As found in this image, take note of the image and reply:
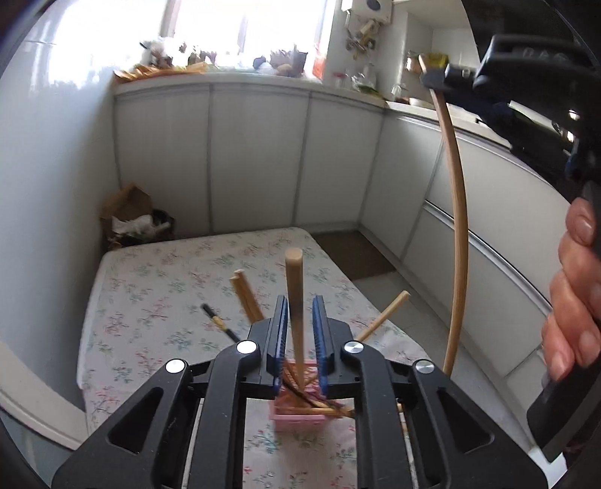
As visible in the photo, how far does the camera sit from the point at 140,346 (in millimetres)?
287

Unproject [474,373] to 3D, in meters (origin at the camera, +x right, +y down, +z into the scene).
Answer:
(0.650, 0.471, 0.583)

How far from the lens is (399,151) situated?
89.2cm

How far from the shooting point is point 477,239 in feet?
1.992

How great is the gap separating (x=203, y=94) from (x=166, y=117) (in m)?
0.154

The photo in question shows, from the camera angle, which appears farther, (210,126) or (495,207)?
(210,126)

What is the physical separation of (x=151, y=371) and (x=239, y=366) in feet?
1.053

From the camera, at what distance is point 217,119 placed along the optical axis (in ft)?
2.327

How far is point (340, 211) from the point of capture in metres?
1.168

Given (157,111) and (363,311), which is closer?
(363,311)

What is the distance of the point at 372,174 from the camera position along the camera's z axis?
108.9cm

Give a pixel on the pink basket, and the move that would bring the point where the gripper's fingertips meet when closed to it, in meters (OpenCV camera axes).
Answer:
[297,419], offset (-0.003, 0.132, 0.049)

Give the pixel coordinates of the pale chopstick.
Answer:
(295, 301)

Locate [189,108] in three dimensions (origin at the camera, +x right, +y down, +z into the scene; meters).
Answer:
(-0.394, -0.490, 0.644)

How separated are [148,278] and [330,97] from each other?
2.955ft

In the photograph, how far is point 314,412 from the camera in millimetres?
190

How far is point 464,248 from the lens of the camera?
9.3cm

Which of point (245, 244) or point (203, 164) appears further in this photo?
point (203, 164)

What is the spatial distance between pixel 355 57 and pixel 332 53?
0.534 ft
